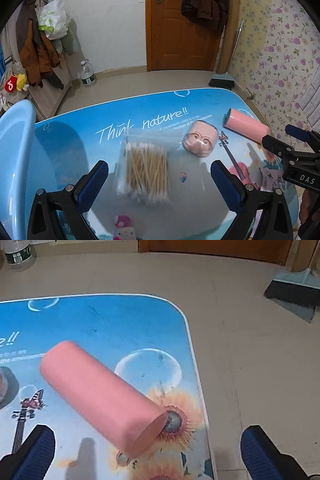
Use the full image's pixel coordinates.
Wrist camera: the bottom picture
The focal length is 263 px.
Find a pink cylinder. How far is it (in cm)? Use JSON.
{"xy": [100, 395], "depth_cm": 15.2}
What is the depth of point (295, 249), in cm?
129.1
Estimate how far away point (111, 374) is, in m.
0.162
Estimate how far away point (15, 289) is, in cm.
123.5
